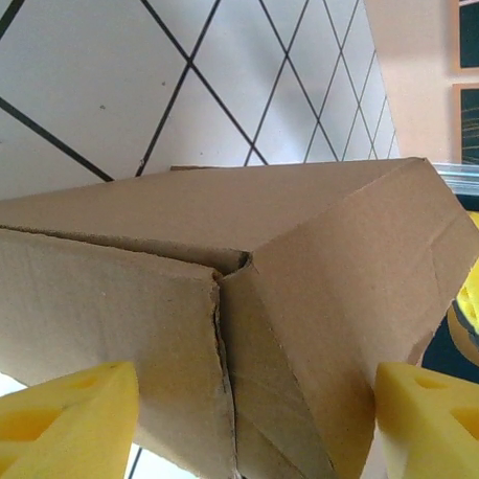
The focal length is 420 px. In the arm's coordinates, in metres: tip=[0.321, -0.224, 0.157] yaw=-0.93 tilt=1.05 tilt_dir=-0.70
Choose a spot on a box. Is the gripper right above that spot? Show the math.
Box: pixel (312, 280)
Where the gripper would land: (253, 380)
Error right in the image ≈ 0.007 m
Error up in the image ≈ 0.024 m
Image right, in the arm's axes = (cos(yaw), sin(yaw)) = (cos(-0.93), sin(-0.93)) = (0.598, -0.802)
Image up, in the arm's axes = (-sin(yaw), cos(yaw)) = (0.802, 0.598)
Move = error right × image right + error up × image up = 0.007 × (0.598, -0.802) + 0.024 × (0.802, 0.598) = (0.023, 0.009) m
Goal = tip + move = (0.321, -0.224) + (0.023, 0.009) = (0.344, -0.215) m
Length of the move = √(0.023² + 0.009²) = 0.025 m
Lined up (within 0.02 m)? 0.025 ≥ 0.02, so no
